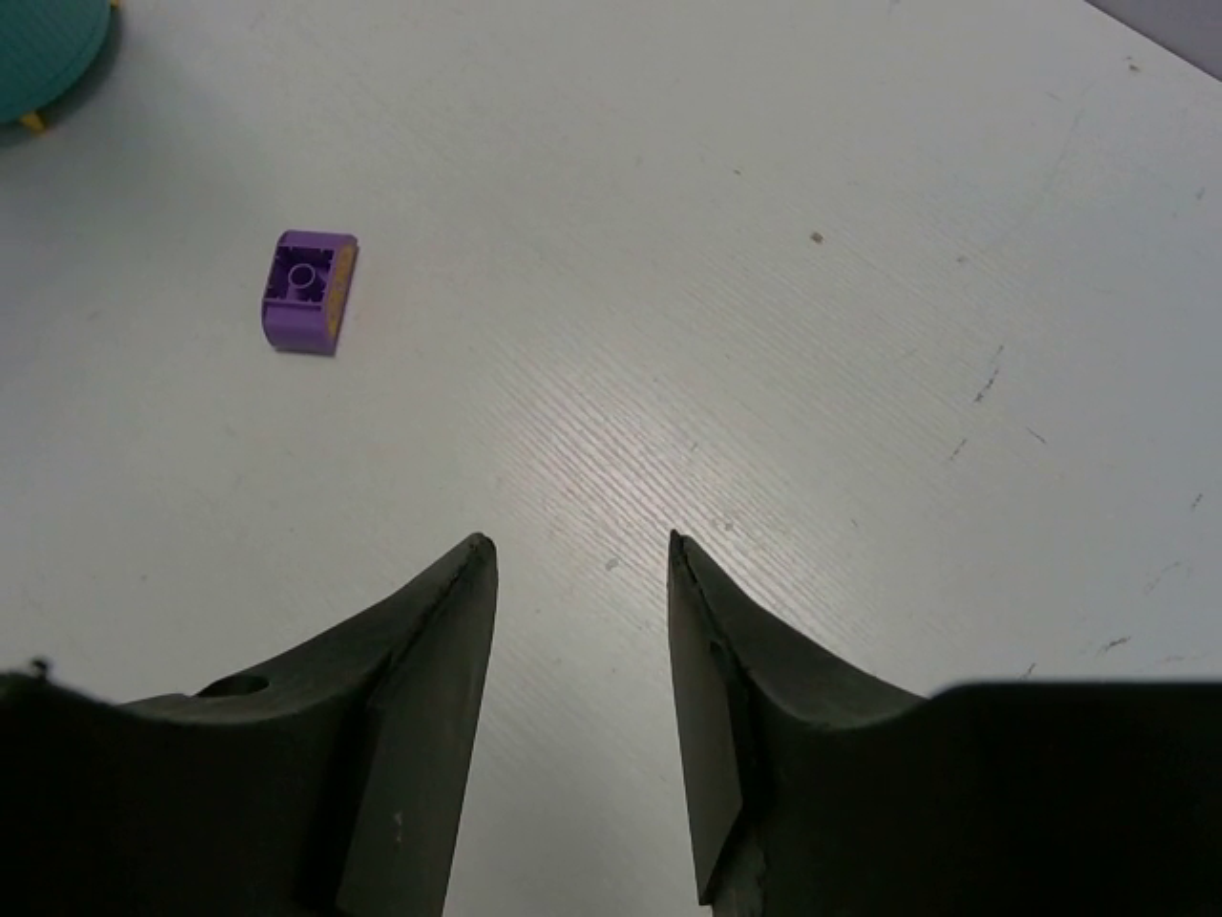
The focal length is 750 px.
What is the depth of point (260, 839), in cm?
5.7
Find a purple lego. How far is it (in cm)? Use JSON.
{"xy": [316, 262], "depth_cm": 37.2}
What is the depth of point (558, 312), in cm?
37.7
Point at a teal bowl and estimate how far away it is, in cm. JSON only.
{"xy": [52, 39], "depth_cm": 38.3}
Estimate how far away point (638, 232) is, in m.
0.387
